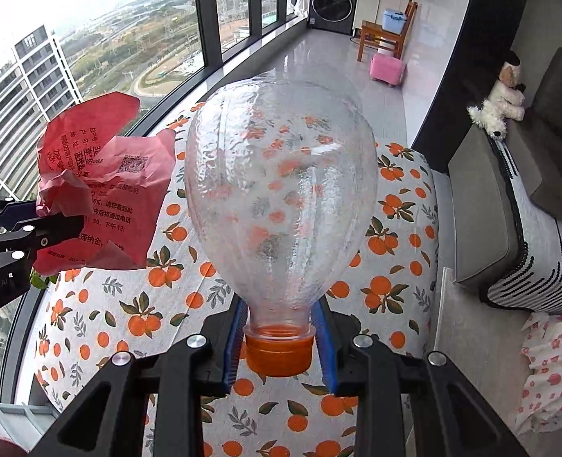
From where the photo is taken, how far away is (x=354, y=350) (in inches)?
2.90

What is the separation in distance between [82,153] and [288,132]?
128mm

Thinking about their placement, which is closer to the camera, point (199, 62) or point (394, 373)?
point (394, 373)

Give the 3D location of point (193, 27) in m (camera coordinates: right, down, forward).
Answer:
(-0.580, -1.343, 1.215)

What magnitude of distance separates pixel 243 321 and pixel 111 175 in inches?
4.81

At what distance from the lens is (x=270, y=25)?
2089 millimetres

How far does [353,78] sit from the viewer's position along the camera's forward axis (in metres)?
1.865

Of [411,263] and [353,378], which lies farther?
[411,263]

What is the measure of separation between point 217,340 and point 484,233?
1052 millimetres

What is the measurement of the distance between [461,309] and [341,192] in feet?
3.842

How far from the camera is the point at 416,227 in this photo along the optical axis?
33.1 centimetres

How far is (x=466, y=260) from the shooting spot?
0.845 metres

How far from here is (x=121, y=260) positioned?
0.440 feet

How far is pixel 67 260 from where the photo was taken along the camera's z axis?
0.395 feet

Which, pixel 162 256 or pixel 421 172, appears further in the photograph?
pixel 421 172

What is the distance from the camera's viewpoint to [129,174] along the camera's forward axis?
0.138m

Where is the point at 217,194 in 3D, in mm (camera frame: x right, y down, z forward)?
(-23, -12, 89)

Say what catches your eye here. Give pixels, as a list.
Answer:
- empty clear plastic bottle (279, 189)
